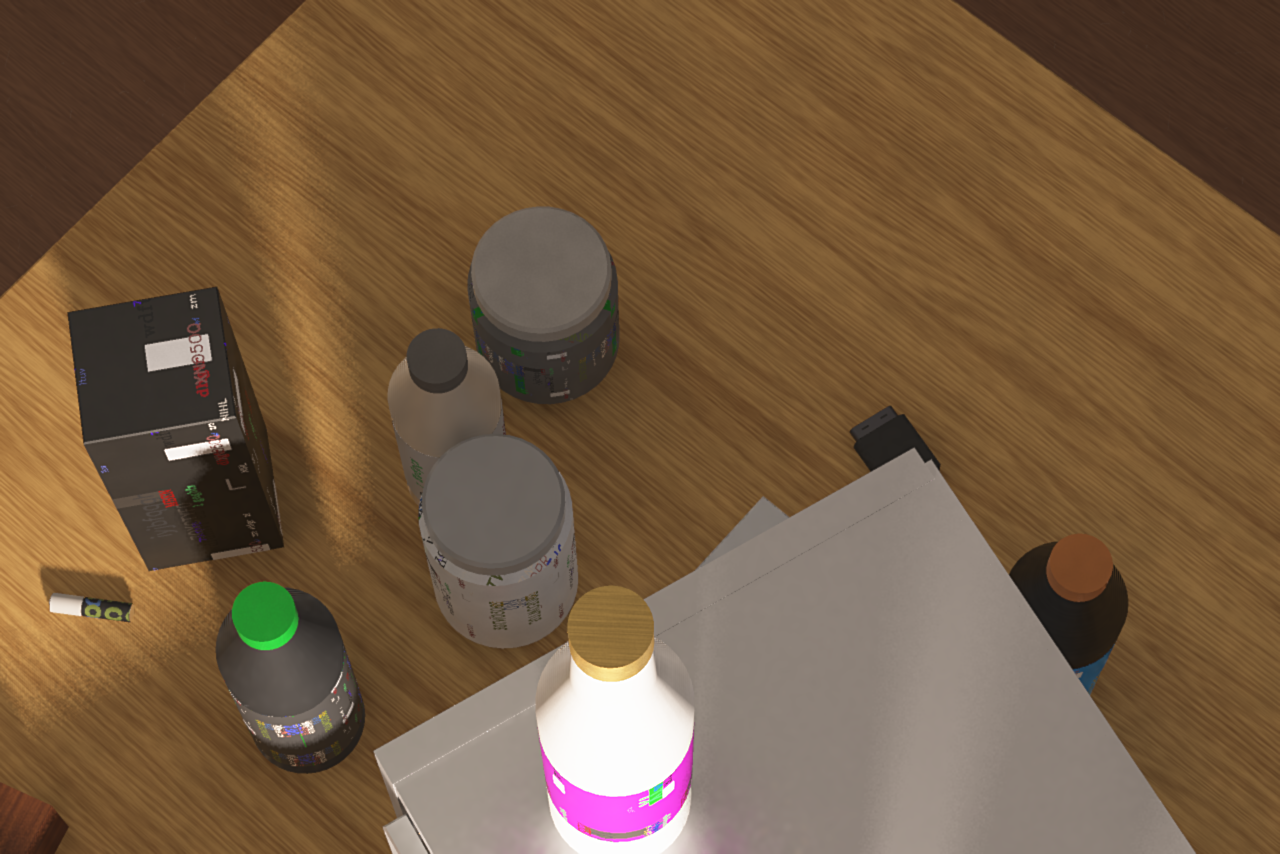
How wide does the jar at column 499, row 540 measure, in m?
0.08 m.

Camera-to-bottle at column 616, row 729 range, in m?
1.03 m.

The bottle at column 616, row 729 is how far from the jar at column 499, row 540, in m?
0.39 m.

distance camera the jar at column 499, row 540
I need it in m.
1.41 m.

